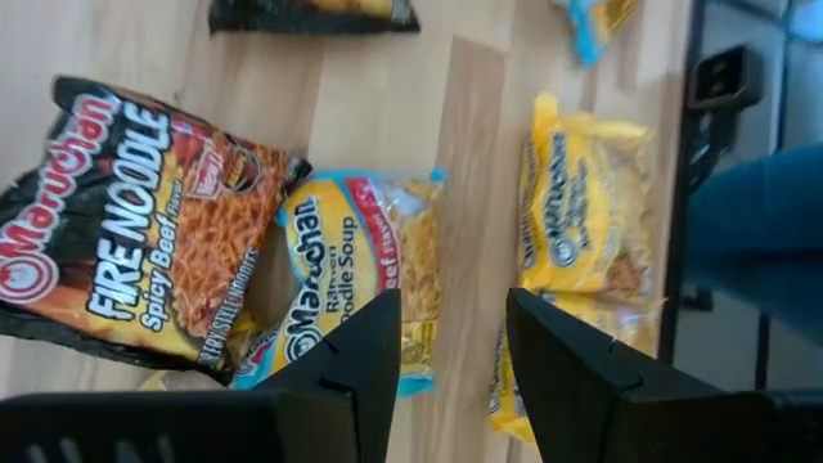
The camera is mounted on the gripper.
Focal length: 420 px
In the direction the gripper is pointing, how far off is the blue-edged packet seen at 367,275? Reply in plain English. -> Approx. 4.4 inches.
side-to-side offset of the dark Fire Noodle packet seen at 143,232 from fingertips
Reply in plain English. -> Just about 5.4 inches to the left.
In gripper-forward terms, how far away is the dark Fire Noodle packet seen at 143,232 from the tips? Reply in plain English. -> About 3.3 inches along the axis.
sideways offset the blue-edged packet seen at 367,275 vs gripper
Reply in plain English. -> 1.5 inches to the left, more or less.
